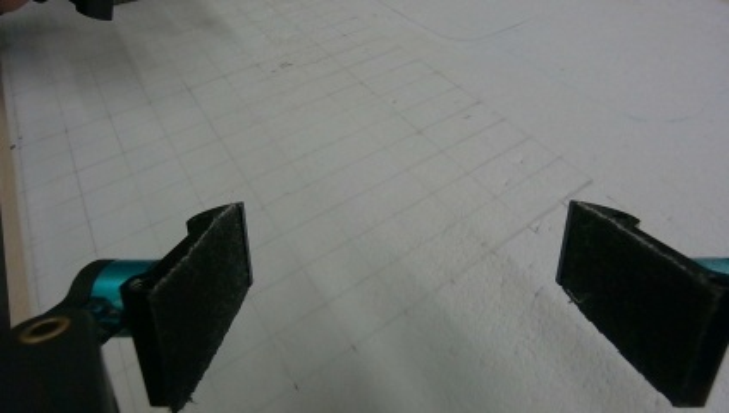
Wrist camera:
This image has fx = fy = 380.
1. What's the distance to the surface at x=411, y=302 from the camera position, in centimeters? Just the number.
14.6
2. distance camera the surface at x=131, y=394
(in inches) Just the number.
4.9
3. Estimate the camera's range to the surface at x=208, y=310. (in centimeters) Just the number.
7.8
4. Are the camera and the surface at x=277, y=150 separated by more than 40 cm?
Nope
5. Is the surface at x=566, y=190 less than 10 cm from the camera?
Nope
